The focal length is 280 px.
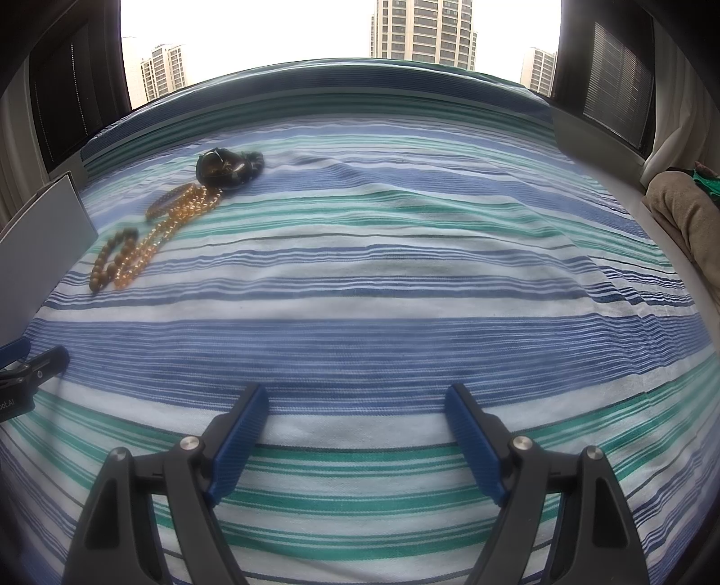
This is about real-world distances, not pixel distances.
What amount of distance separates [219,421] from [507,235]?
23.6 cm

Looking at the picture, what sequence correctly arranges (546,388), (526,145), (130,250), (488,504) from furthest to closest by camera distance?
(526,145), (130,250), (546,388), (488,504)

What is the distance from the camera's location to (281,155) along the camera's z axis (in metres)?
0.313

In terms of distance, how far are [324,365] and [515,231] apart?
0.197 meters

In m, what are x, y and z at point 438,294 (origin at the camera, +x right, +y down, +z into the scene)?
(0.050, -0.009, 0.163)

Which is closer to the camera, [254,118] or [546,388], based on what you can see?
[546,388]

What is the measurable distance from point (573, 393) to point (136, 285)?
312 mm

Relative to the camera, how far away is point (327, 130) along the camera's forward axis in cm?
38.2

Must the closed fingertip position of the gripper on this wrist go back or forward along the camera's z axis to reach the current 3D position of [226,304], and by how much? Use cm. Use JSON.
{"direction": "forward", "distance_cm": 2.8}

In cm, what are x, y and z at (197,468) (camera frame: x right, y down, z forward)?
(-4.7, 4.7, 6.2)

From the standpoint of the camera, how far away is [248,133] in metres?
0.405

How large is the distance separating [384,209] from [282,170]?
5.63 inches

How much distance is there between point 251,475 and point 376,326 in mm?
98

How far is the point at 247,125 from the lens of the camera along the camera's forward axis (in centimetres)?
44.1

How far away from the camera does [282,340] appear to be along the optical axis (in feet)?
0.466

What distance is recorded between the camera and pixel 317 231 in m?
0.201

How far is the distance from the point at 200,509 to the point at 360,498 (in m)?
0.070

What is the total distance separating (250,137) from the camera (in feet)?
1.268

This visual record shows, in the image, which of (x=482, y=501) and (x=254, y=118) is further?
(x=254, y=118)

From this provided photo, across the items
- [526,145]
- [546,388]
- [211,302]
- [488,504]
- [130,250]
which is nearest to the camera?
[488,504]

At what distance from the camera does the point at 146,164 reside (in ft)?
1.262

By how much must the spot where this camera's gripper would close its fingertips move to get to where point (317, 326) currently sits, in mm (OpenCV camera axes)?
(-22, -27, 19)

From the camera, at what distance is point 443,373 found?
5.15 inches

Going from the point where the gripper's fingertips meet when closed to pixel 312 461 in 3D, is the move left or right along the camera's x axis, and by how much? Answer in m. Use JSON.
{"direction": "left", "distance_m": 0.020}

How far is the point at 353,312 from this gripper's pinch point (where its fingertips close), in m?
0.043

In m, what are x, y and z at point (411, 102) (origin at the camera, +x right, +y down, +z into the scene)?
(0.112, -0.416, 0.437)

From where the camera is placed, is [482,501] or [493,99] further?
[493,99]
